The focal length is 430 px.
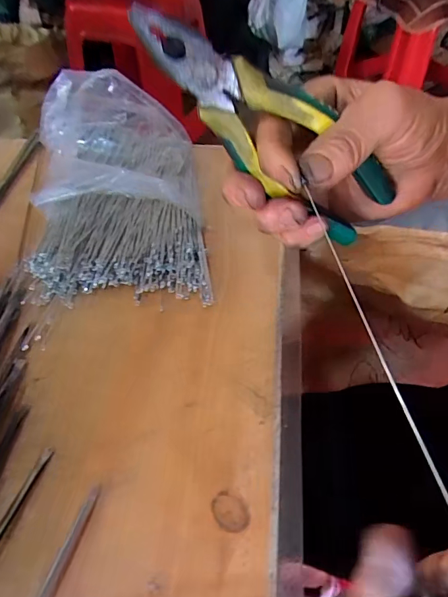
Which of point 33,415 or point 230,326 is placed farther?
point 230,326

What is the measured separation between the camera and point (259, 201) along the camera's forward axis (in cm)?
21.1

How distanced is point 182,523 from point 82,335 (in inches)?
5.52

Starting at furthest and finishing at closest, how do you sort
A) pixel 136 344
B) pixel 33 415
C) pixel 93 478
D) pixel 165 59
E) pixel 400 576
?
pixel 136 344
pixel 33 415
pixel 93 478
pixel 165 59
pixel 400 576

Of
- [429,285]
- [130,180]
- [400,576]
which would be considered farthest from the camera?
[429,285]

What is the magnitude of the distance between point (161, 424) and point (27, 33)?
1.69 metres

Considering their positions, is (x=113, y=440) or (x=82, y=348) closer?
(x=113, y=440)

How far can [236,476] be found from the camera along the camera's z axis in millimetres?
233

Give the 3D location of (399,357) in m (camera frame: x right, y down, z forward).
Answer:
(0.226, 0.076, 0.552)

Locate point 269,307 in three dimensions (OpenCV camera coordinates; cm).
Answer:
(3.2, 0.6, 30.7)

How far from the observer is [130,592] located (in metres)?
0.20

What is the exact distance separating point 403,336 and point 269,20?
69.02 inches

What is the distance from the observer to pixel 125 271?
317 mm

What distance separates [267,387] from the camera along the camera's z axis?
0.875 feet

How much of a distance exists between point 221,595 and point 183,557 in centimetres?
2.4

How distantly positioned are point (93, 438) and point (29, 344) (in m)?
0.08

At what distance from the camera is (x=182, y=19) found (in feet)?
4.40

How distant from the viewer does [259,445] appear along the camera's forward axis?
0.798 feet

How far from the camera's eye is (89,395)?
0.27 m

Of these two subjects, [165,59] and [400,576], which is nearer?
[400,576]

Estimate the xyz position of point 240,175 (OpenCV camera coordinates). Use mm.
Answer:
(8, -62, 216)

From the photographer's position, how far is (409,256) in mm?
411

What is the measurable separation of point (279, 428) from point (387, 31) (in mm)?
1972
